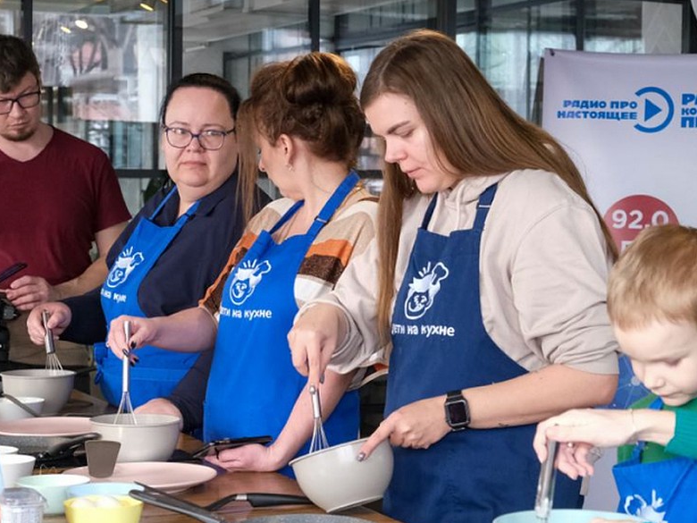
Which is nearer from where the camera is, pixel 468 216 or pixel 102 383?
pixel 468 216

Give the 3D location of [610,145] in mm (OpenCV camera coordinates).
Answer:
(1079, -478, 5681)

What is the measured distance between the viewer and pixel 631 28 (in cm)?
650

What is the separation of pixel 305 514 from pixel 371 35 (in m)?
4.06

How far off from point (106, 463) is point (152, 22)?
3504mm

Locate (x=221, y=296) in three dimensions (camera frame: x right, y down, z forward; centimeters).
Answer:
(-32, 9, 344)

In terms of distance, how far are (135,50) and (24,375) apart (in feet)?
8.28

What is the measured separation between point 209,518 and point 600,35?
4.74m

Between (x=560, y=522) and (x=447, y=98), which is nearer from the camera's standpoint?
(x=560, y=522)

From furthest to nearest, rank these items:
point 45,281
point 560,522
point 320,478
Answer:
point 45,281 → point 320,478 → point 560,522

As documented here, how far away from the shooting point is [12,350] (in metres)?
4.70

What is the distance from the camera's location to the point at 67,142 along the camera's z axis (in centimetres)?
506

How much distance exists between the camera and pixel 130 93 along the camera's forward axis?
571 cm

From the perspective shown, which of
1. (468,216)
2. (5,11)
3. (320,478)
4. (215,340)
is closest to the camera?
(320,478)

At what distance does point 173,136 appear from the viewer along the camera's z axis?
3.65 m

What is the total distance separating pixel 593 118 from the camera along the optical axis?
570 centimetres

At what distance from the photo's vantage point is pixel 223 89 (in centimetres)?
368

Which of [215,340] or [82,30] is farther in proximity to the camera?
[82,30]

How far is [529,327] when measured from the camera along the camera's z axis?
2488 mm

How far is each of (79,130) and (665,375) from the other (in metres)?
4.01

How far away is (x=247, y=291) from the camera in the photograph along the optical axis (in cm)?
320

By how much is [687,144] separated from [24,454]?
3.64m

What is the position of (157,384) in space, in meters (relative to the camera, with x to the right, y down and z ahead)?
(-0.50, 0.32, 3.64)
